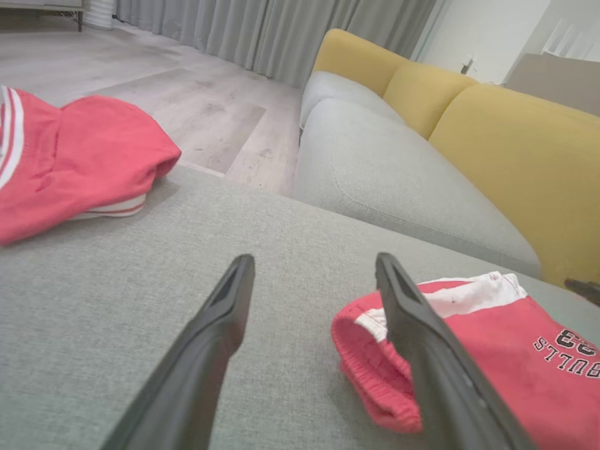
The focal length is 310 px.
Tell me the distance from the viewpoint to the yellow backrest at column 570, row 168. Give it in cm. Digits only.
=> 73.5
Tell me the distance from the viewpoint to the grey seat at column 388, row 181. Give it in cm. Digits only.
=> 66.6
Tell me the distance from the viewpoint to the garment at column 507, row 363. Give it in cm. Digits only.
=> 22.9
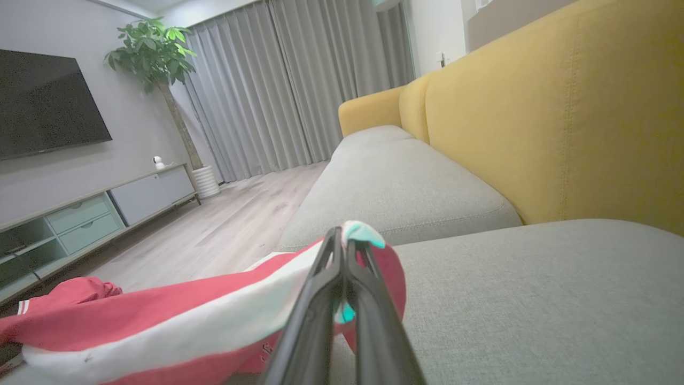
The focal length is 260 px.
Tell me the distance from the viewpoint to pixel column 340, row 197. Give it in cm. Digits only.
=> 74.8
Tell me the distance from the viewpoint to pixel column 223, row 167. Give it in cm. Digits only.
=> 401.7
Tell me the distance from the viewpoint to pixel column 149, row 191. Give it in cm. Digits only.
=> 232.4
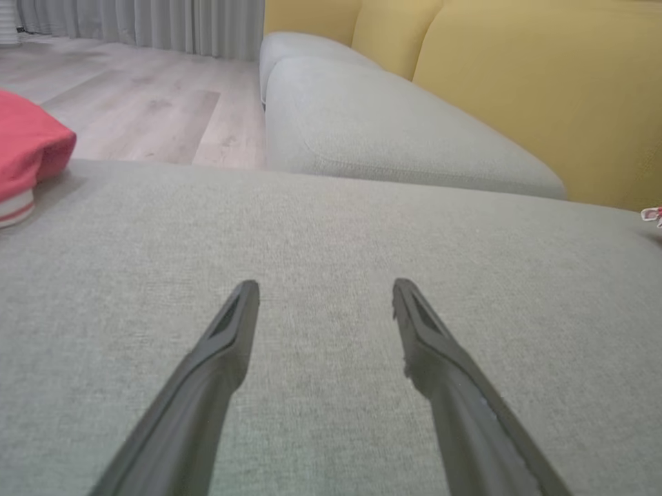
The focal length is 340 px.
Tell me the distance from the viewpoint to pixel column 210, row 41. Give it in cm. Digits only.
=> 313.4
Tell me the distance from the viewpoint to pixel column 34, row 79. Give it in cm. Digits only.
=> 172.4
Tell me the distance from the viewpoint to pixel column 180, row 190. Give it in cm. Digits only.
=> 28.6
